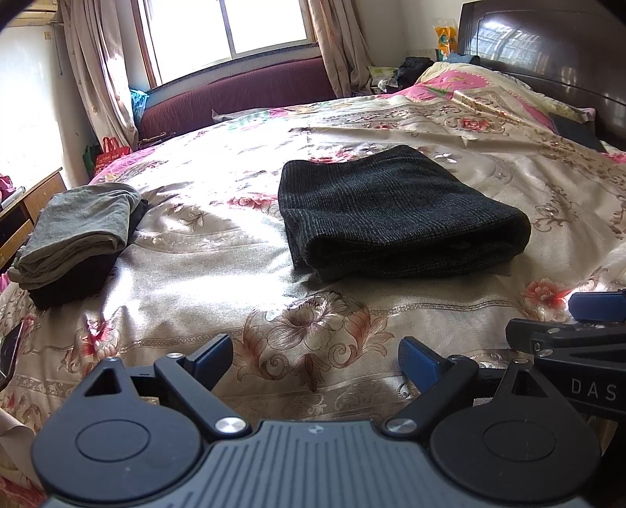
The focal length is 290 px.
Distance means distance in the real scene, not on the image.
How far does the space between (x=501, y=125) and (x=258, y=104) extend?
185.7cm

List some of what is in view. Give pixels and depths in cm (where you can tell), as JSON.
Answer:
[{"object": "floral bedspread", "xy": [219, 270], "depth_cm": 30.6}, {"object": "pillow", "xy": [481, 90], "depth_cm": 73.6}, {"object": "dark headboard", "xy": [548, 51]}, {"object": "wooden cabinet", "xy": [24, 211]}]

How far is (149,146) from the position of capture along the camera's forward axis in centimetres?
175.9

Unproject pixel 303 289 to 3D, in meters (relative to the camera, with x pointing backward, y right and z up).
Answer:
(-0.255, -0.008, -0.017)

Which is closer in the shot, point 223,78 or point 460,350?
point 460,350

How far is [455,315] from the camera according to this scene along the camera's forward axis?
0.199 m

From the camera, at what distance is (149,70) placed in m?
1.758

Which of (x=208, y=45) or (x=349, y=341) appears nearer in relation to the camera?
(x=349, y=341)

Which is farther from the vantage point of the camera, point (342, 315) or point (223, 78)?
point (223, 78)

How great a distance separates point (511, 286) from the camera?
227 mm

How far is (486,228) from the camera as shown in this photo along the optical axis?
0.773 feet

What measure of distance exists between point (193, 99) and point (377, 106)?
1684mm

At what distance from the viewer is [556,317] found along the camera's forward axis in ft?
0.620

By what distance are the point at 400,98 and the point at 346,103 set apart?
0.244 meters

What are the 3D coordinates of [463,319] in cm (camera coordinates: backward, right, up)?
(-19.6, 11.3, -3.8)

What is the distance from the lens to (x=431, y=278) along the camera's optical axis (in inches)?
9.59

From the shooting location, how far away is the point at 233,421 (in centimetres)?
6.2

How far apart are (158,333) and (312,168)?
26.7 cm
